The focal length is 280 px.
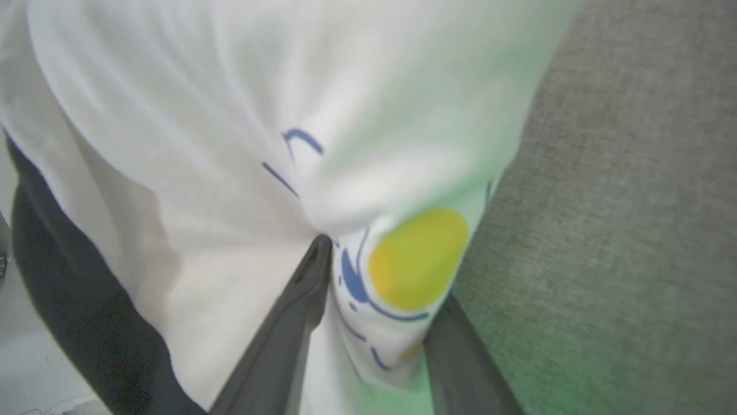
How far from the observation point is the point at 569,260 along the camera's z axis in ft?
0.267

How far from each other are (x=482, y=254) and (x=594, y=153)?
4.4cm

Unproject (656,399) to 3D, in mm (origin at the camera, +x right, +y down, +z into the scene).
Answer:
(79, 52, 71)

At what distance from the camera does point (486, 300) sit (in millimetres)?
88

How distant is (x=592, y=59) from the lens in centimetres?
8.6

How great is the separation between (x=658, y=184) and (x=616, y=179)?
1.0 cm

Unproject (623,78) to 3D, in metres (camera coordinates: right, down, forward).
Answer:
(0.078, -0.039, 0.082)

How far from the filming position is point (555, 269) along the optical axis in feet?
0.270

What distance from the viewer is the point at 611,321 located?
76mm

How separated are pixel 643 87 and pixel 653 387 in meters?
0.085

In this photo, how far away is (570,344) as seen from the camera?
8.0cm

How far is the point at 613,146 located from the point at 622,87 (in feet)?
0.062

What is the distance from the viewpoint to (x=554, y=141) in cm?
8.6

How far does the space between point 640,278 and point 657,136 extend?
0.133 feet

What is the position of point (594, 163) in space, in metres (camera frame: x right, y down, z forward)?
(0.068, -0.013, 0.082)

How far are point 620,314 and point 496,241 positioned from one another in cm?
3.8

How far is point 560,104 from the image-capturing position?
0.086 meters

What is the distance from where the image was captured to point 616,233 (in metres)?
0.078
